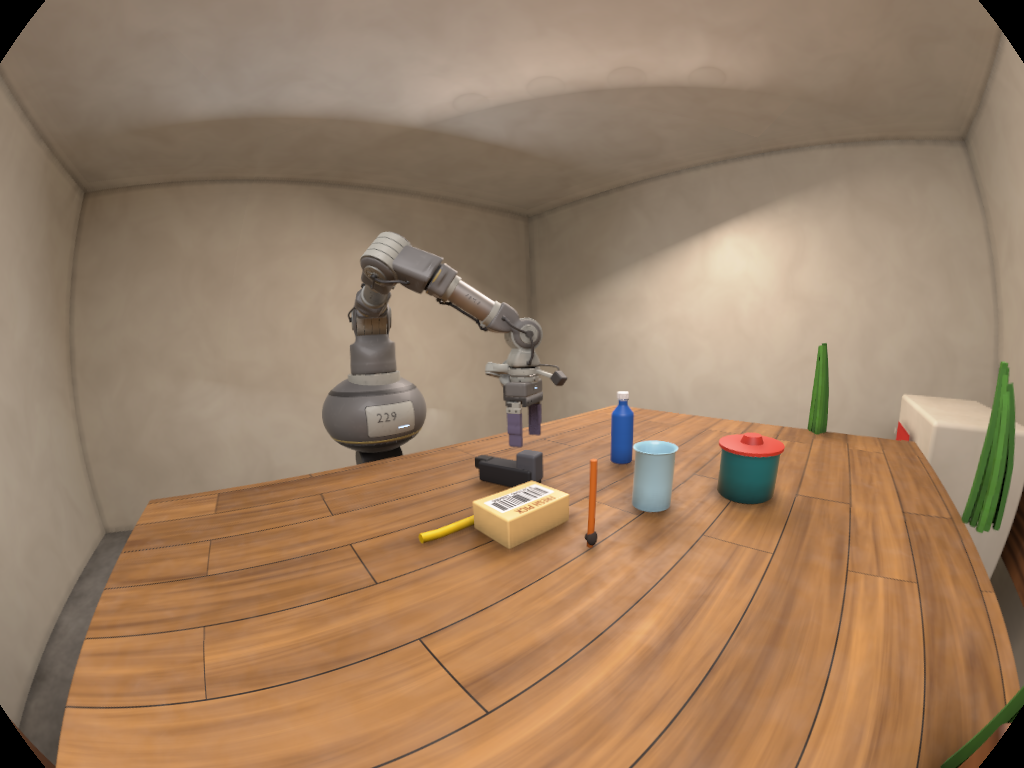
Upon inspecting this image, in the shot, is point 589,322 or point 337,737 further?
point 589,322

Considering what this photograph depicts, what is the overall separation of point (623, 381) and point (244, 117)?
315.0 centimetres

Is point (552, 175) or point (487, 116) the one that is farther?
point (552, 175)

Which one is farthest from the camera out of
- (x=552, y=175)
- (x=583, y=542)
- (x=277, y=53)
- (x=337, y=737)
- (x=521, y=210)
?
(x=521, y=210)

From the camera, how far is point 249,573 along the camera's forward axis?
0.371m

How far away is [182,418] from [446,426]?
2.108 metres

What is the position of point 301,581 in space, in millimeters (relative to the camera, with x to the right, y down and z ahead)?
(-280, 263, 379)

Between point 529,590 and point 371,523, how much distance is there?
0.313 m

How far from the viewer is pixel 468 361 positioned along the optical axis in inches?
124.11

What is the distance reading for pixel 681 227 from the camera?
2.277 m

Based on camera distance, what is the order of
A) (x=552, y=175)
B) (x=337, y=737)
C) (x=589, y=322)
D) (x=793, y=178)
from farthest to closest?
1. (x=589, y=322)
2. (x=552, y=175)
3. (x=793, y=178)
4. (x=337, y=737)

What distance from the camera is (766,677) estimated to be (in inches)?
7.70

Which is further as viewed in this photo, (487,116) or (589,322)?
(589,322)

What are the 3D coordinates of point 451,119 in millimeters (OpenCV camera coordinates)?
(-336, -1468, 1633)

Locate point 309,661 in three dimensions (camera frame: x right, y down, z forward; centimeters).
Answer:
(-20.2, 27.6, 24.8)

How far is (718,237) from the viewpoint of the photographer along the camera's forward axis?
2077 mm

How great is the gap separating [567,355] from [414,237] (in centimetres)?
169.3

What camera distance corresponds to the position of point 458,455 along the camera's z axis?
3.112ft

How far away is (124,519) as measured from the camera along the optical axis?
1.338 meters

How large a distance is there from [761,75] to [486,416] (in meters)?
3.241

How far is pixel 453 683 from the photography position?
24.9cm

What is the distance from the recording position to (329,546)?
47.7cm

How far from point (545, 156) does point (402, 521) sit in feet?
7.901
